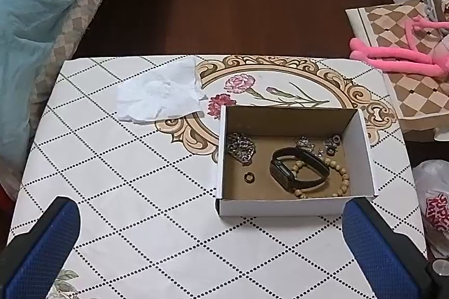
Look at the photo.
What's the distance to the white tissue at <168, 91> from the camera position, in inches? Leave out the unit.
19.1
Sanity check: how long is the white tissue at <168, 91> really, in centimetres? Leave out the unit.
13.2
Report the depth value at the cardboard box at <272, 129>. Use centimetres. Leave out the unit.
42.7
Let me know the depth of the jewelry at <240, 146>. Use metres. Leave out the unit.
0.428
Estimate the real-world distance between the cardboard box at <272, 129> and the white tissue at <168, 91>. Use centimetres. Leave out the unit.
16.7
